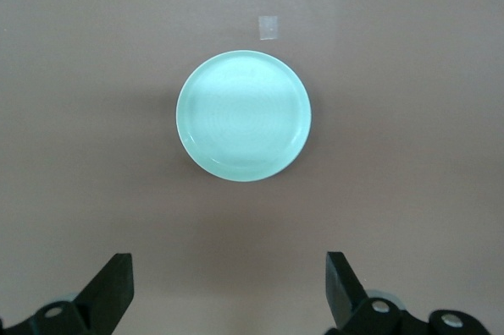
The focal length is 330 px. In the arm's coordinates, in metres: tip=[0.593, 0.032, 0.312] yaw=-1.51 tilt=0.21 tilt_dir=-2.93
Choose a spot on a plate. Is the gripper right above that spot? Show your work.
Plate: at (244, 110)
Spot straight below the gripper: (235, 115)
Error right in the picture: about 0.013 m
Error up in the picture: about 0.007 m
Picture right, in the arm's axes = (cos(yaw), sin(yaw)) = (cos(-1.51), sin(-1.51)) = (0.061, -0.998)
Picture up, in the arm's axes = (-sin(yaw), cos(yaw)) = (0.998, 0.061)
Move = error right * picture right + error up * picture up = 0.013 * (0.061, -0.998) + 0.007 * (0.998, 0.061) = (0.008, -0.013) m
New position = tip + move = (0.593, 0.032) + (0.008, -0.013) = (0.601, 0.019) m
Length of the move = sqrt(0.008^2 + (-0.013)^2) = 0.015 m
Lined up (within 0.02 m)? 0.015 < 0.02, so yes
